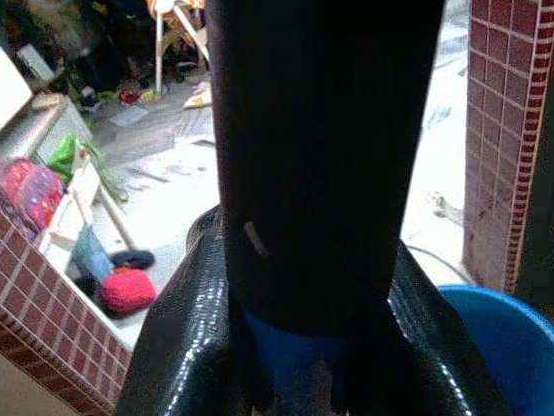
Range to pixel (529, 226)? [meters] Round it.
0.73
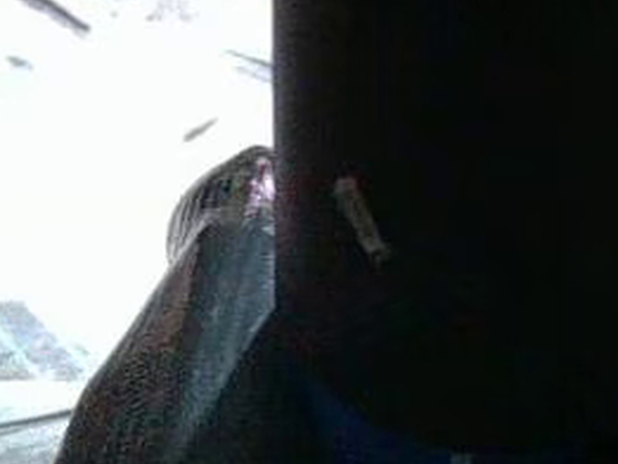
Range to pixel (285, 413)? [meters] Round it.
0.06
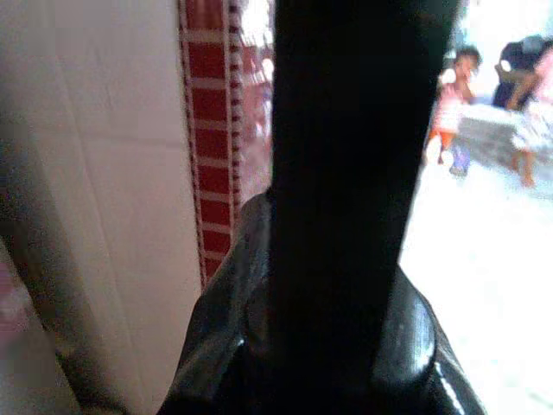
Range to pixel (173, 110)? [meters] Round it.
0.45
